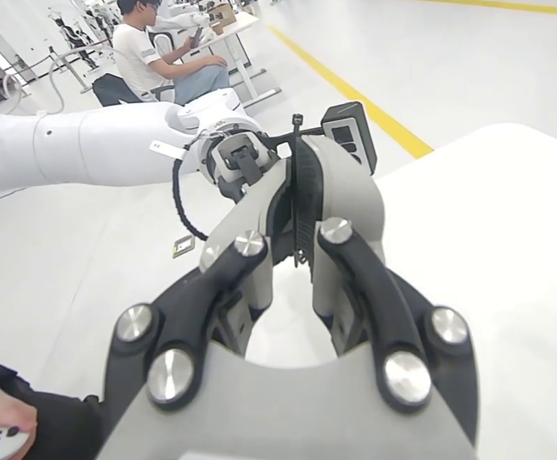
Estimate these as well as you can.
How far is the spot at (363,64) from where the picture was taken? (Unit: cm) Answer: Its depth is about 239.9 cm.
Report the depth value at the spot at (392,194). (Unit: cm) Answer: Roughly 52.1 cm from the viewpoint.
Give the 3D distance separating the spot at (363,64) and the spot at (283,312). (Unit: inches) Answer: 101.0 in or so.
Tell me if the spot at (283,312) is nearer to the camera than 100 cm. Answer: Yes.
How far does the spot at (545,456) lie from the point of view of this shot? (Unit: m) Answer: Roughly 0.291 m from the viewpoint.
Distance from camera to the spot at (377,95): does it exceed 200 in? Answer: No.
